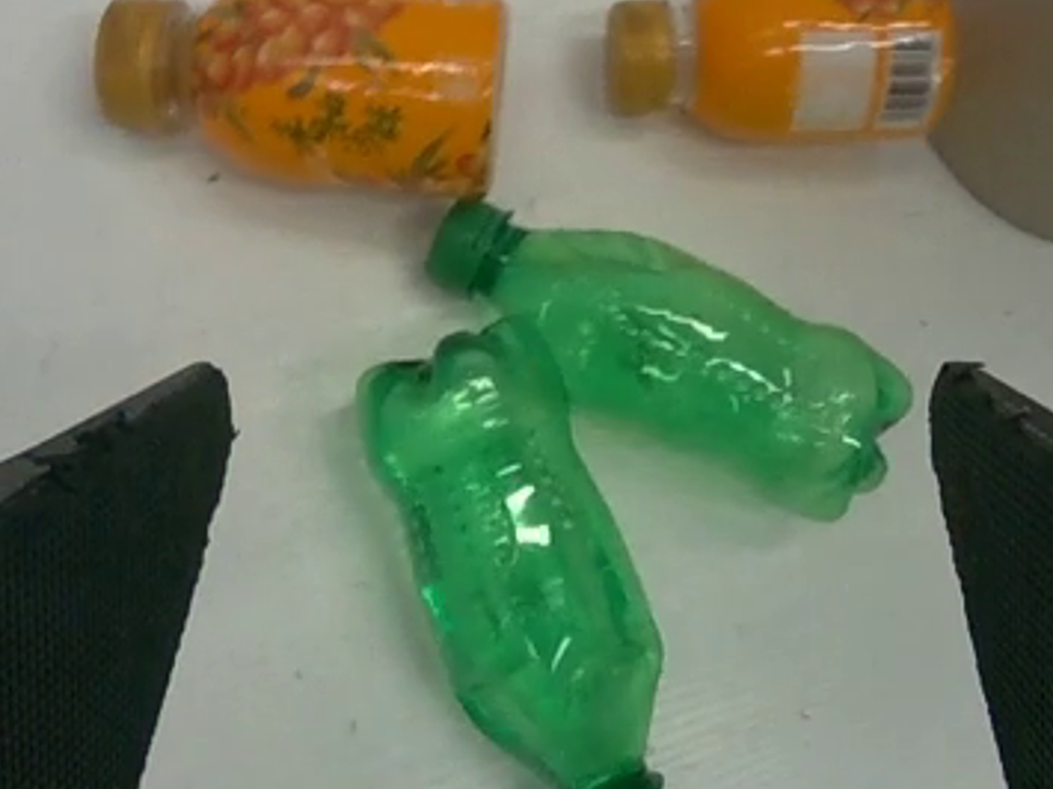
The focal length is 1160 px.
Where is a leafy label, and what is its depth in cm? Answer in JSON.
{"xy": [330, 75], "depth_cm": 32.3}
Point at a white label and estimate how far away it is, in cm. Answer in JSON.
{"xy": [805, 54], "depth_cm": 39.3}
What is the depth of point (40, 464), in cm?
11.3
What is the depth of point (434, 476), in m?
0.321
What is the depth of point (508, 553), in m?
0.320
